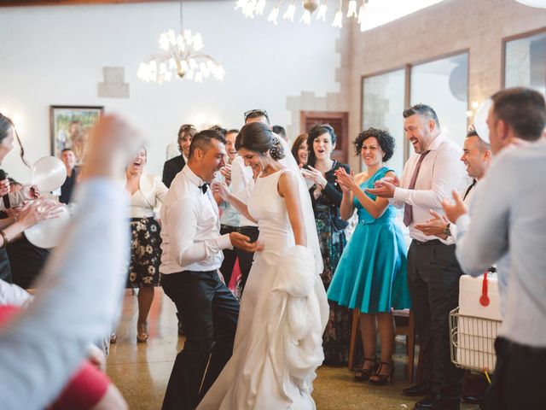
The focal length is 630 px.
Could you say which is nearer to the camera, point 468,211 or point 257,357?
point 468,211

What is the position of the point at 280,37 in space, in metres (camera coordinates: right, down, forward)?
(0.13, -2.94, 11.02)

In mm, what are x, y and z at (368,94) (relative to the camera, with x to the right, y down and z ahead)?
(1649, -1898, 10805)

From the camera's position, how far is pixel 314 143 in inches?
192

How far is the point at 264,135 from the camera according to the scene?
340cm

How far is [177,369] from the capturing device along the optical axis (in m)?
3.21

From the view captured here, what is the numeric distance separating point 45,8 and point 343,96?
17.3 ft

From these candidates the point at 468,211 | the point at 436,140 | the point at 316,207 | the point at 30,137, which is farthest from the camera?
the point at 30,137

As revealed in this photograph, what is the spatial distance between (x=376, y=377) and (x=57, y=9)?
8.80 m

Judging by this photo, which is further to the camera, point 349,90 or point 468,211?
point 349,90

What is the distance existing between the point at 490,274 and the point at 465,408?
106 cm

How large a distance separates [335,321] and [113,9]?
25.9ft

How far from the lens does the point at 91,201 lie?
82cm

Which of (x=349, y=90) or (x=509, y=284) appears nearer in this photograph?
(x=509, y=284)

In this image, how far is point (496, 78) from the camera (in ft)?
25.1

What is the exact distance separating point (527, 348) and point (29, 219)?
225 centimetres

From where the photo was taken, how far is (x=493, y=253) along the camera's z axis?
5.58 feet

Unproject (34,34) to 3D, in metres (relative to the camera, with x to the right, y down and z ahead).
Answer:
(-3.97, -2.83, 10.47)

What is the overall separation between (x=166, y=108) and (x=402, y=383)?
7626 mm

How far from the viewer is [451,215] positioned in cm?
196

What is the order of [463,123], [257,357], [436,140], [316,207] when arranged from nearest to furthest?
[257,357] < [436,140] < [316,207] < [463,123]

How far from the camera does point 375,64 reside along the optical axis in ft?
34.3

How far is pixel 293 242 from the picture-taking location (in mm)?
3436
